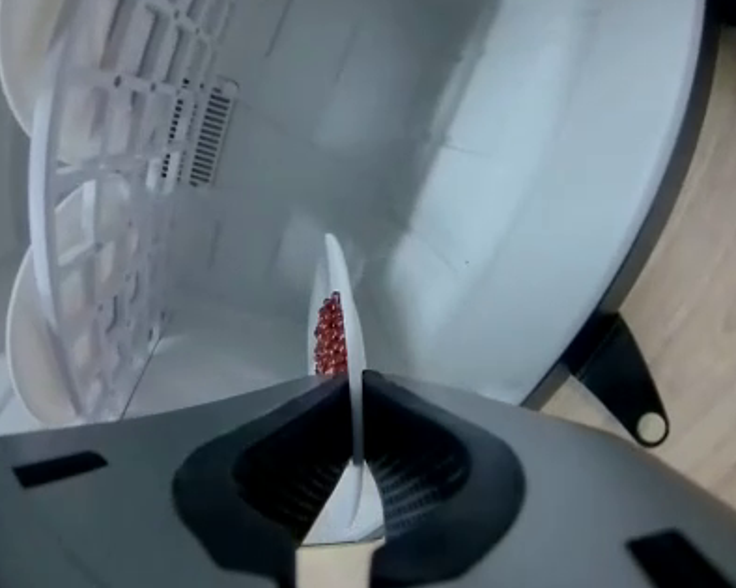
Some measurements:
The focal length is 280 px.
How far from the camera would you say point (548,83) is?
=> 0.092 m
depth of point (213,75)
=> 0.163 m
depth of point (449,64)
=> 0.163 m
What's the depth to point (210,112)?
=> 0.179 m
